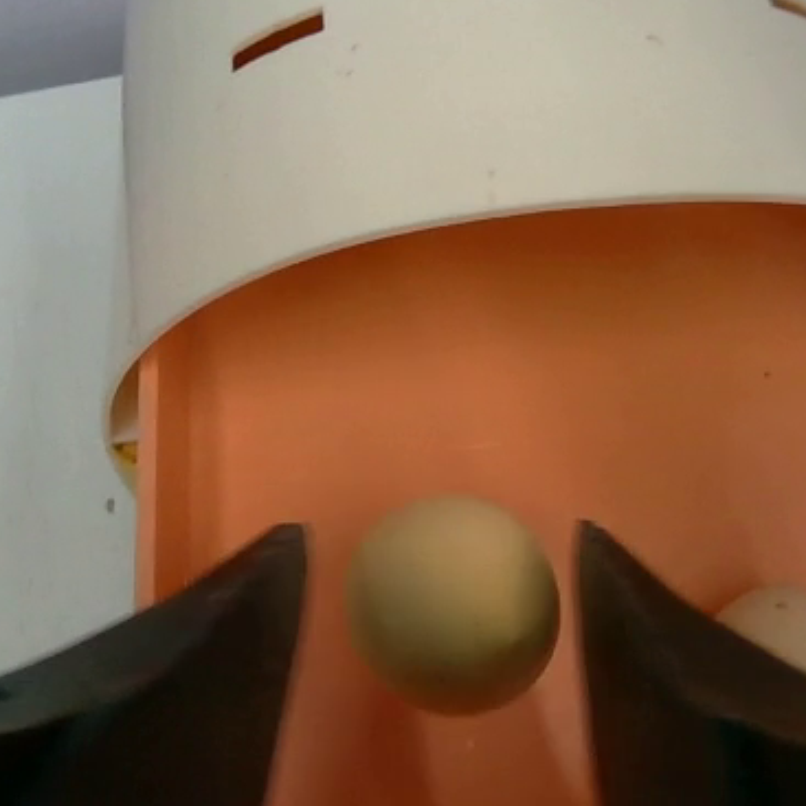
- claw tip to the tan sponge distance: 1.5 cm
